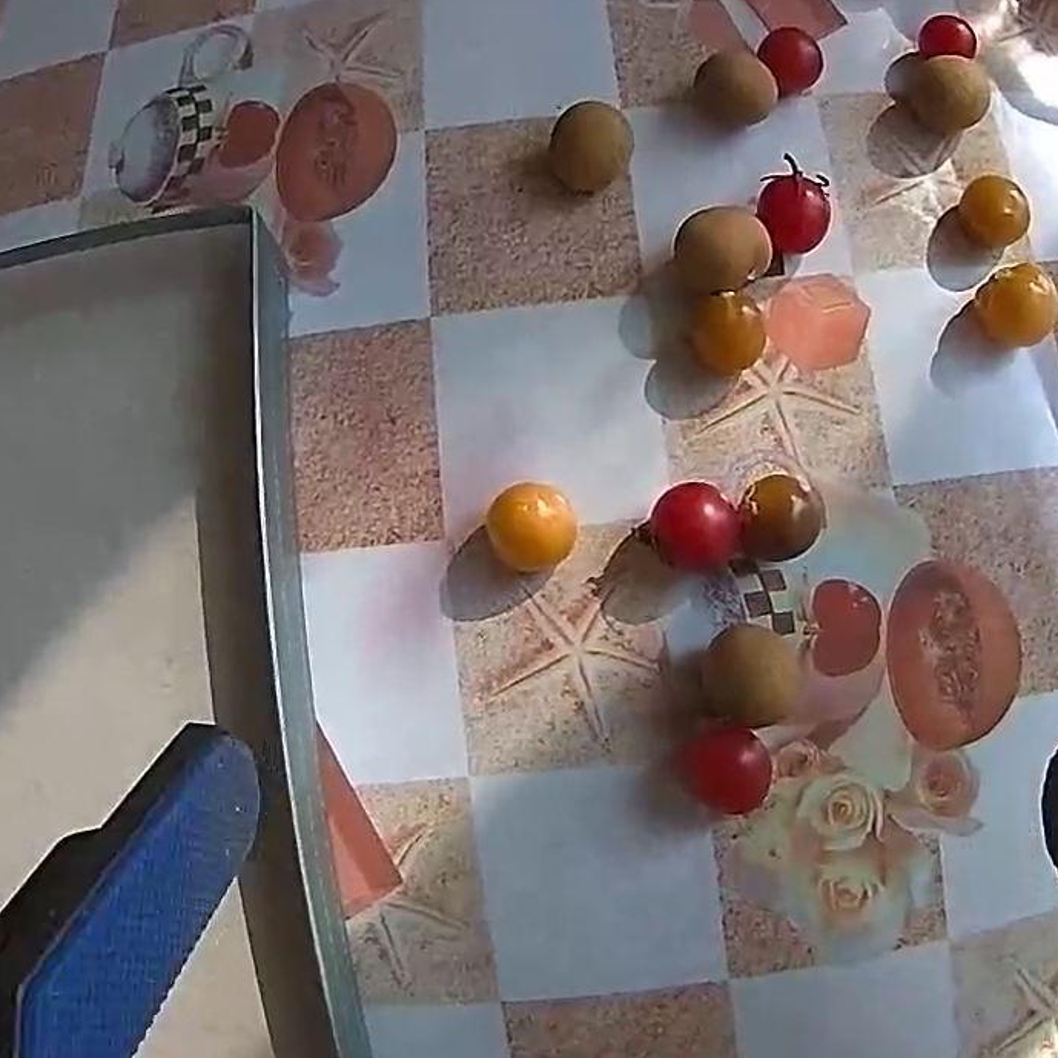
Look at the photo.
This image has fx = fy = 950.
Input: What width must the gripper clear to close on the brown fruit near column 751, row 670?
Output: Roughly 2.5 cm
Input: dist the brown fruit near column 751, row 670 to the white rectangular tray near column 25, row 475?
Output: Roughly 22.9 cm
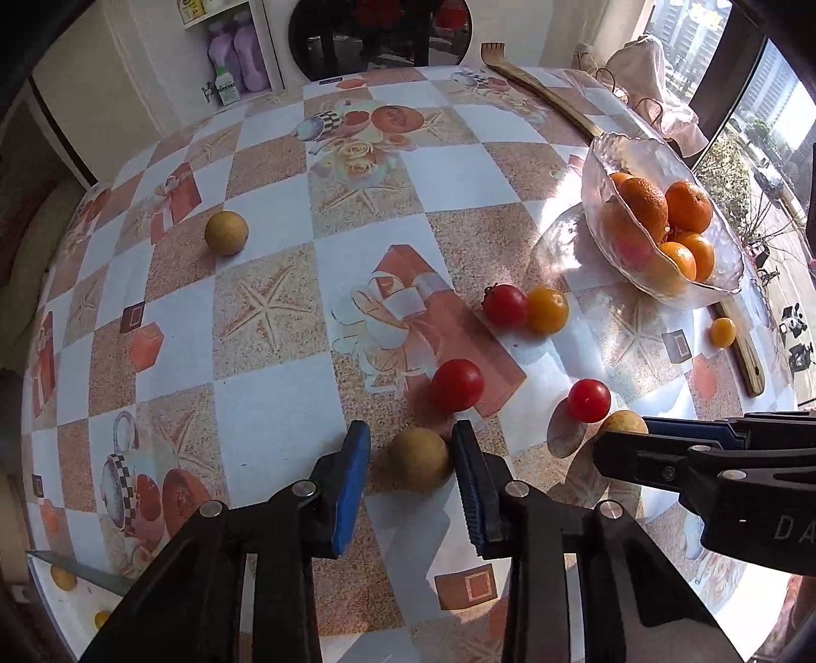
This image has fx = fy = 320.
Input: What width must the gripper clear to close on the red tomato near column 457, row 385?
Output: Roughly 2.1 cm
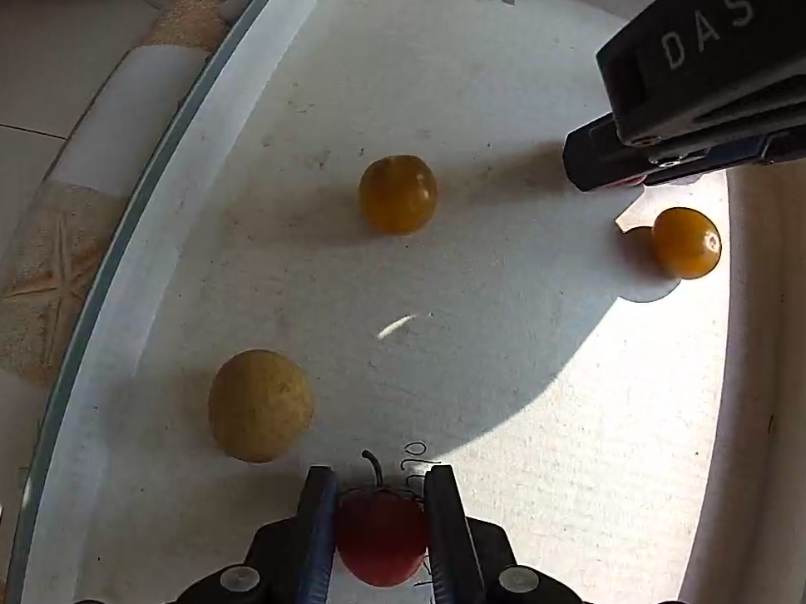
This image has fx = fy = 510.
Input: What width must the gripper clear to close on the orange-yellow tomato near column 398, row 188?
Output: Roughly 2.1 cm
